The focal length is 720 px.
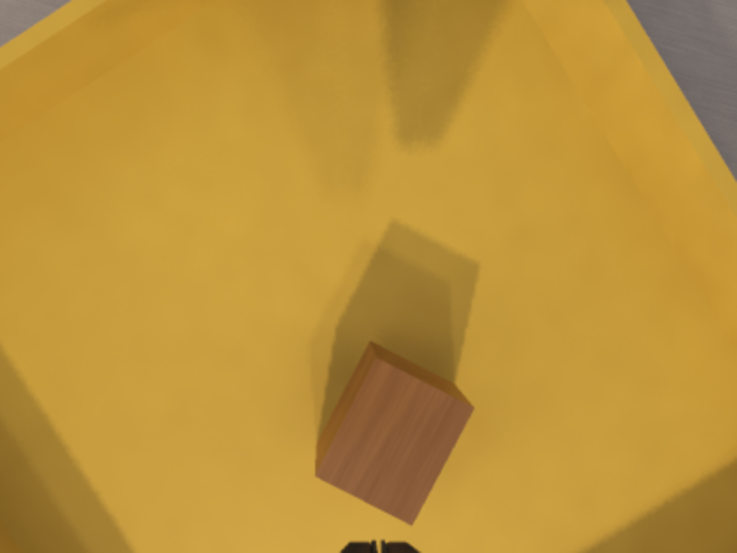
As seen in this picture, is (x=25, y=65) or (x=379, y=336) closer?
(x=25, y=65)

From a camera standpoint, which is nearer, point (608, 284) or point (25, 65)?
point (25, 65)

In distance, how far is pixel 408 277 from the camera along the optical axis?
22.6 cm

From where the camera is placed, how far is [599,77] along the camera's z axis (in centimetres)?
20.7

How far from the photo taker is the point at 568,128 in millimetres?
226

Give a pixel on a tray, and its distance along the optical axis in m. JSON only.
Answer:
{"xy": [277, 216], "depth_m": 0.222}

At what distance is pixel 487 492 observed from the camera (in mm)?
231

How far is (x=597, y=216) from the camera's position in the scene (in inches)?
8.98

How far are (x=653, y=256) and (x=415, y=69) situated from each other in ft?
0.31

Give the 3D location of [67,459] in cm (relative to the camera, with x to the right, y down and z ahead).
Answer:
(-9.6, 5.8, 22.3)

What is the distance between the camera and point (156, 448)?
8.85 inches

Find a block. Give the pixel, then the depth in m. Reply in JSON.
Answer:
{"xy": [391, 433], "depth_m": 0.197}

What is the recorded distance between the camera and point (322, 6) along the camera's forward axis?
0.22 meters

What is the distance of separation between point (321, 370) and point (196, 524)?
0.06 metres

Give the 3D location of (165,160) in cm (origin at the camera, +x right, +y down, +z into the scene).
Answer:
(-6.3, -3.6, 21.9)

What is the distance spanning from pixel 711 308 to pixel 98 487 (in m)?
0.20

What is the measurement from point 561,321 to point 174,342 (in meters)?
0.12

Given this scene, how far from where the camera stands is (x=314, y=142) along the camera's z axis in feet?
0.73
